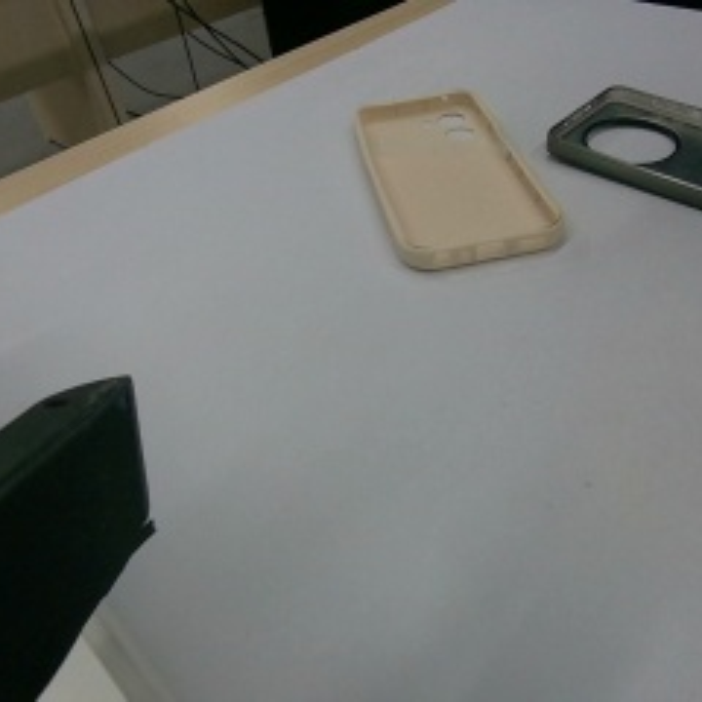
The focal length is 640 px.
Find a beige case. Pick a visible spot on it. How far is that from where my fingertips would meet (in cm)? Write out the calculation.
Where the fingertips would meet: pixel (451, 394), depth ~ 11.4 cm
Beige case: pixel (472, 212), depth ~ 33.0 cm
Ahead = object depth - fingertip depth = 33.0 - 11.4 = 21.6 cm
Right of the fingertips ~ 2.9 cm
Down from the fingertips ~ -8.0 cm
Straight-line distance = sqrt(ahead**2 + right**2 + down**2) = sqrt(21.6**2 + 2.9**2 + (-8.0)**2) = 23.2 cm
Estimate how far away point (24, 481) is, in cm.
6.5
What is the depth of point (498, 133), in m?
0.378
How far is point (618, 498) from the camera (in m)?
0.206
